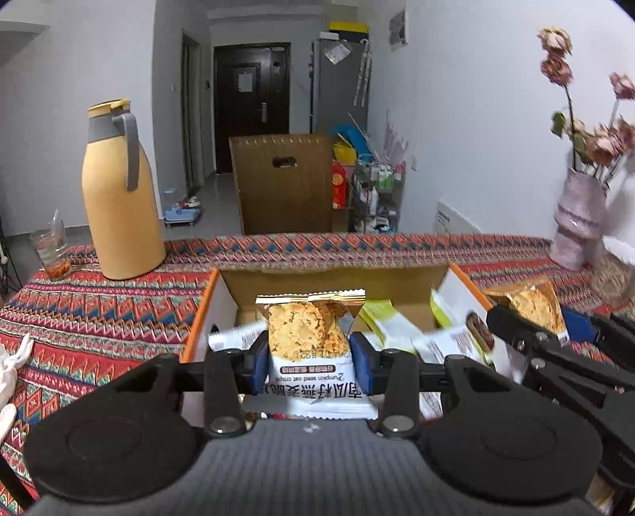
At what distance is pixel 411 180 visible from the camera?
6.021ft

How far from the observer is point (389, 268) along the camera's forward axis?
38.5 cm

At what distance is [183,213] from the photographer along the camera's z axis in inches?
101.04

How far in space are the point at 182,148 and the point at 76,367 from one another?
10.803 feet

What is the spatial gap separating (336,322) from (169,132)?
122.93 inches

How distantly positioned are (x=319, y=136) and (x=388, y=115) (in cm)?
138.7

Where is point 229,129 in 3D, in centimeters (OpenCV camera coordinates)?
(-131.6, -213.6, 418.2)

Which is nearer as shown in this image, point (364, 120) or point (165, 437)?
point (165, 437)

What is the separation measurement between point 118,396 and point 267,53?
16.071 ft

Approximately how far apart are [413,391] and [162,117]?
3.01 metres

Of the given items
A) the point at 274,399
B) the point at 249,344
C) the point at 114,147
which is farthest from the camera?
the point at 114,147

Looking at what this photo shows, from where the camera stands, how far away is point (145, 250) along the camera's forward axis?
1.524 feet

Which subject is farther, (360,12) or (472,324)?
(360,12)

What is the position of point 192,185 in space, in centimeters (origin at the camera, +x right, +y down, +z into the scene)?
(-155.0, -102.4, 349.6)

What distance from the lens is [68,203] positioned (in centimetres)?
226.8

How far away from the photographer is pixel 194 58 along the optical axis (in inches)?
116.22

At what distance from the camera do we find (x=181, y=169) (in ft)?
10.01

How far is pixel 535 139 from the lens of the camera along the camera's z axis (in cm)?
73.3

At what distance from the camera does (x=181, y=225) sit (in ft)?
8.49

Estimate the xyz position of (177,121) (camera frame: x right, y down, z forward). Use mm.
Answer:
(-1480, -1575, 2726)

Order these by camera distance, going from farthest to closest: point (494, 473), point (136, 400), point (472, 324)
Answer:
point (472, 324), point (136, 400), point (494, 473)

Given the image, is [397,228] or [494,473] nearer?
[494,473]

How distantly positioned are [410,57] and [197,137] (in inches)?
115.57
